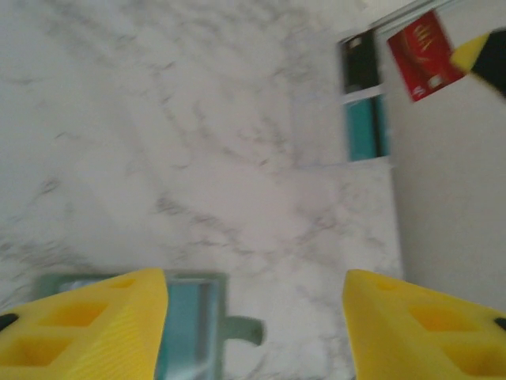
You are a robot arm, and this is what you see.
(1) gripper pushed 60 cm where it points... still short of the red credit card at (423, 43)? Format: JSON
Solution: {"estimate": false}
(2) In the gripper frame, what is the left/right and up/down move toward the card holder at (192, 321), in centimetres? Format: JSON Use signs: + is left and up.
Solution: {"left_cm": 5, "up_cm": -15}
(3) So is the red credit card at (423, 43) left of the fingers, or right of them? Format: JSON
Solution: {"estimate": "right"}
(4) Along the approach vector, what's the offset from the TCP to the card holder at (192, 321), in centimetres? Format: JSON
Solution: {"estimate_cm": 10}
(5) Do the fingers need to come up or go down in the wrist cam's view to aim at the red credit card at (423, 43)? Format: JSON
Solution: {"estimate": "up"}
